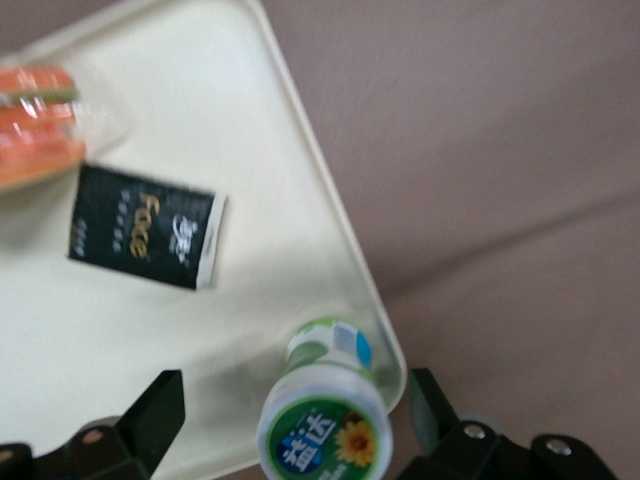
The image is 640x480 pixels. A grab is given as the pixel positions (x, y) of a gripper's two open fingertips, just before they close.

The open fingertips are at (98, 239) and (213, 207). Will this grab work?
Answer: No

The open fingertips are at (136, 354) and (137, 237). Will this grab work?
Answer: No

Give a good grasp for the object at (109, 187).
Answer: [[147, 287], [170, 158]]

